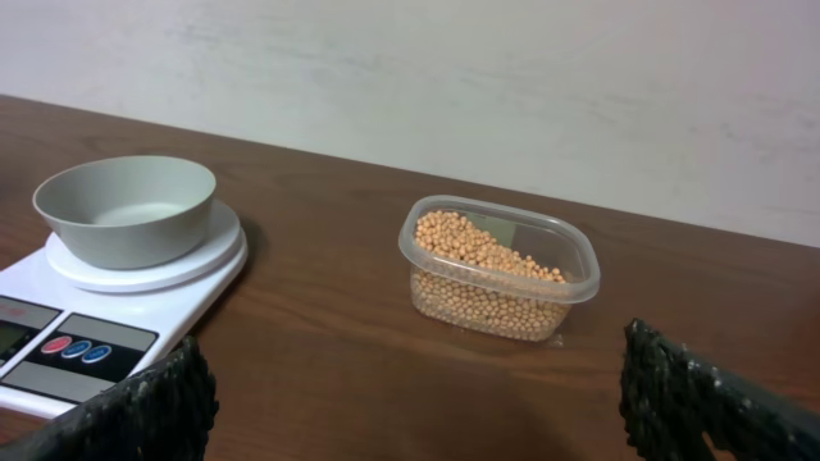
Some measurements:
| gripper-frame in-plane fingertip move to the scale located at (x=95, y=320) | left by 21.3 centimetres, down by 10.3 centimetres |
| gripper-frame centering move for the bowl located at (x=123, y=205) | left by 25.0 centimetres, down by 6.1 centimetres |
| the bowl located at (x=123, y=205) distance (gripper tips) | 36.8 centimetres |
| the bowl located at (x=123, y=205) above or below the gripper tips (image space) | above |
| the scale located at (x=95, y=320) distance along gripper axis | 15.6 centimetres |
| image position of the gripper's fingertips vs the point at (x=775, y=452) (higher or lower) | higher |
